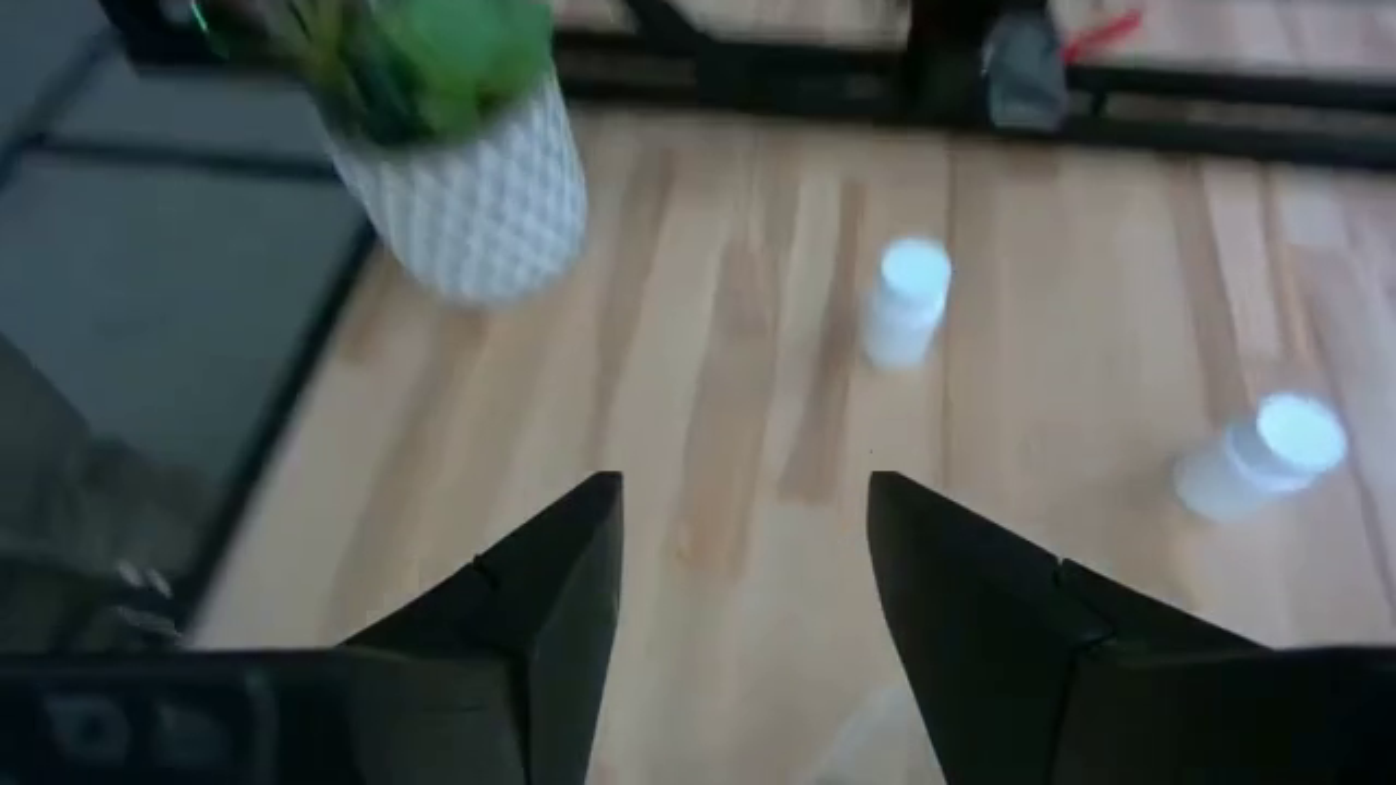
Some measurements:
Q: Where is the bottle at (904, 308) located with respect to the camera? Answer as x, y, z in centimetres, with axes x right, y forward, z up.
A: (10.7, 36.3, 4.4)
